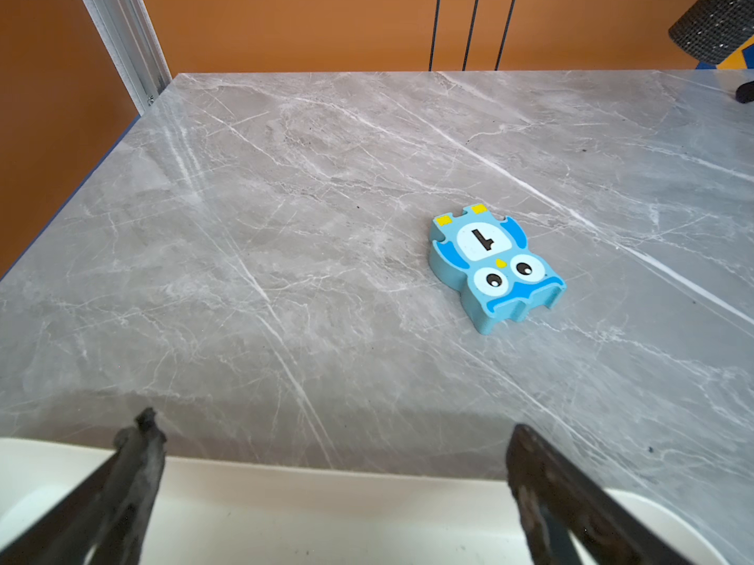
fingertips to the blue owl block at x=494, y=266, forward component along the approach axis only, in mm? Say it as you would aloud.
one hundred six millimetres
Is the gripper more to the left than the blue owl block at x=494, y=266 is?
yes
